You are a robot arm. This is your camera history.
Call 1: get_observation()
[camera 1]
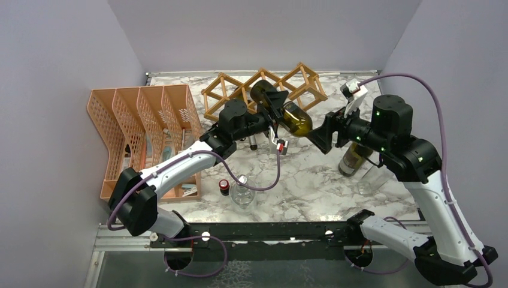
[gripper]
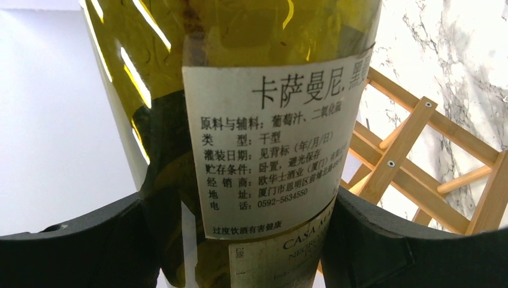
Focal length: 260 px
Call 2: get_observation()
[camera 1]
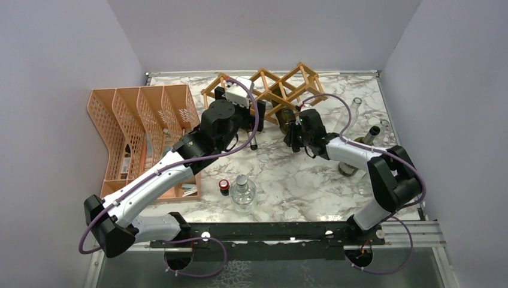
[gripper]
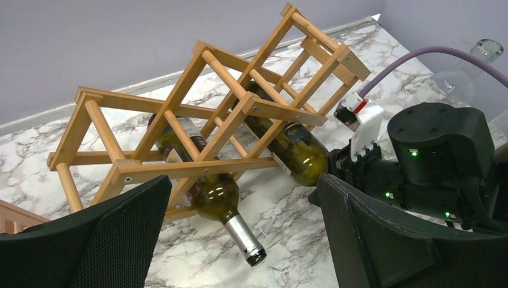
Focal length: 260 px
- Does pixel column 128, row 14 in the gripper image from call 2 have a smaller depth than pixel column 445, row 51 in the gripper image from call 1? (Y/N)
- N
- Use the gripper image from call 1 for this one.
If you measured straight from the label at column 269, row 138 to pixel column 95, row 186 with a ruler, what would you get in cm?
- 62.1 cm
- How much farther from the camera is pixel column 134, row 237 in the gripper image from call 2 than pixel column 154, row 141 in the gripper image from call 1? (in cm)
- 4.0 cm
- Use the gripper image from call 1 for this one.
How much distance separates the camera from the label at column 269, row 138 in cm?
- 6.0 cm
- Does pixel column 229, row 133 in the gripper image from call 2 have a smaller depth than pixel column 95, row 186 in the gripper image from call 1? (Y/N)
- Y
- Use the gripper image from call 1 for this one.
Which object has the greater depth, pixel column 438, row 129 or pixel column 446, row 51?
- pixel column 446, row 51
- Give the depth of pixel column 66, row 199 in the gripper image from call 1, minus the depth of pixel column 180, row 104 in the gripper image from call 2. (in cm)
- 15.1 cm
